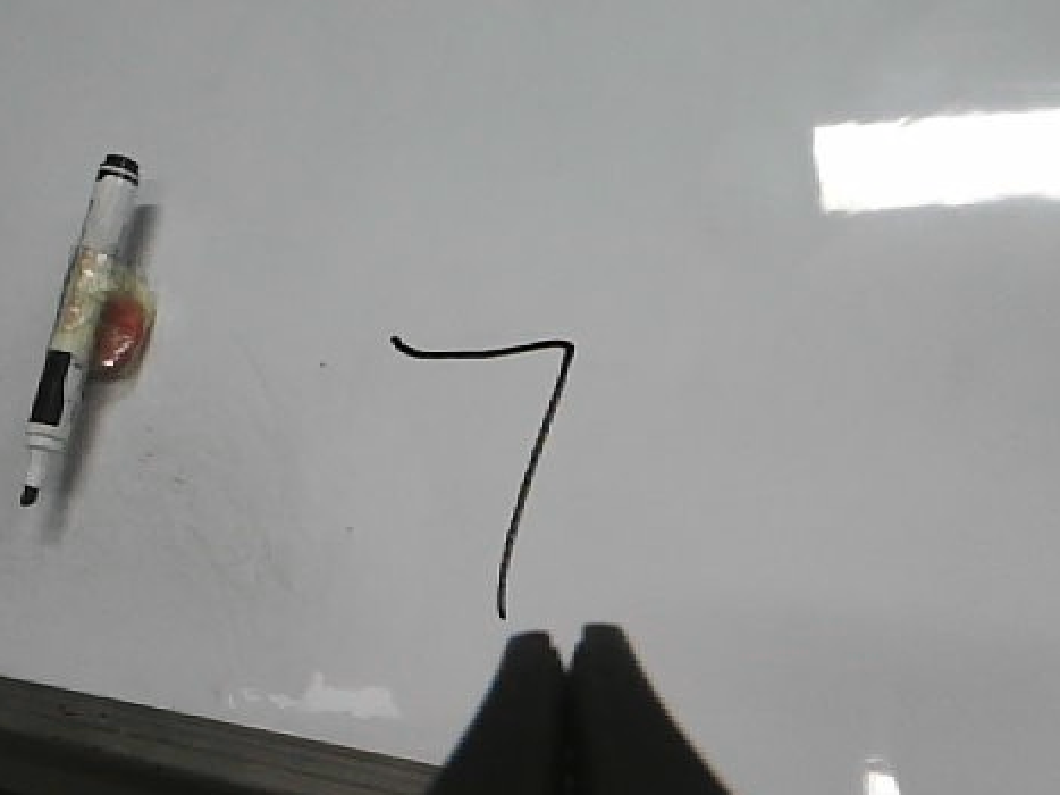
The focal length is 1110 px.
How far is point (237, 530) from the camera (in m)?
0.395
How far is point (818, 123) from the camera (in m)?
0.352
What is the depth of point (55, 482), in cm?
43.3
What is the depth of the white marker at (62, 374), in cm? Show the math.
Actual size ≈ 13.5 cm
Opposite edges: (27, 506), (122, 158)
Size in the image = √((122 − 27)² + (506 − 158)²) = 361 px
Distance from the camera = focal length × actual size / size in the image = 1110 × 13.5 / 361 = 41.5 cm
